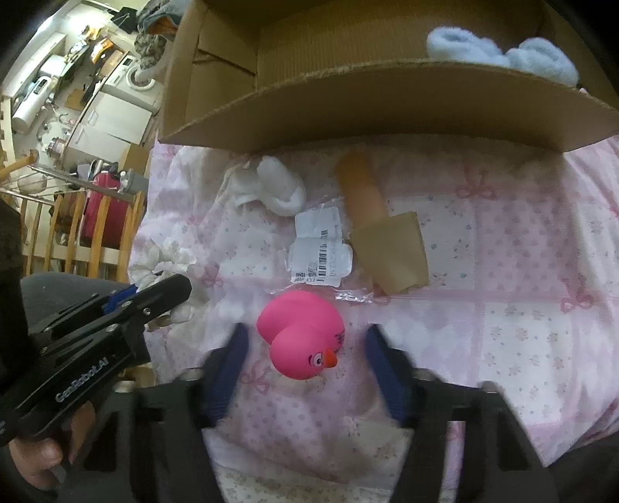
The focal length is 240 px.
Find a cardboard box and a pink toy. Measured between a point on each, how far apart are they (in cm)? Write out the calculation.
Cardboard box: pixel (267, 74), depth ≈ 17.9 cm
Pink toy: pixel (301, 327), depth ≈ 11.1 cm
Offset in the image plane ≈ 22.8 cm
Depth offset = 17.9 - 11.1 = 6.8 cm
Total distance = √(offset in the image plane² + depth offset²) = √(22.8² + 6.8²) = 23.8 cm
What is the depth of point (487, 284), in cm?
9.8
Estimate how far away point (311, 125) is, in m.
0.13
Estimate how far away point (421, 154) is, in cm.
12.3
